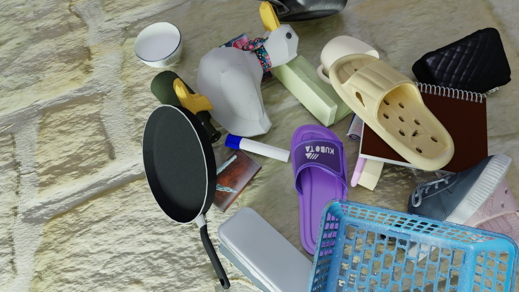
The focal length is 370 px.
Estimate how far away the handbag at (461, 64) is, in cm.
74.8
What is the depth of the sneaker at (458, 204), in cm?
60.7
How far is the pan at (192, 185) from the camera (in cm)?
68.5
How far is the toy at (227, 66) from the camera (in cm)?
74.0
